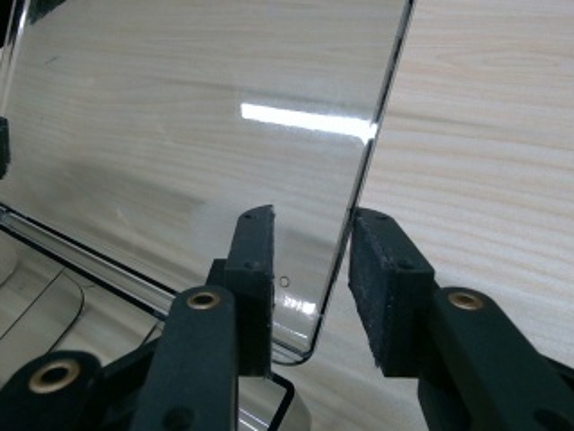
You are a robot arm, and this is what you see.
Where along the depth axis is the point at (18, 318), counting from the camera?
Approx. 7.3 inches.
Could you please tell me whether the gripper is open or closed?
The gripper is open, with a gap between its two fingers.
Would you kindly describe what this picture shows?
Two dark gripper fingers are positioned on either side of the edge of a clear, see-through panel with rounded corners, above a pale wood-grain surface.
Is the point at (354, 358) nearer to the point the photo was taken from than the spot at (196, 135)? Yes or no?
Yes.
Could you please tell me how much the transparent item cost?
I'm afraid I can't tell its price from the photo.
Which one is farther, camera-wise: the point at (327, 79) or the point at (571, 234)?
The point at (327, 79).
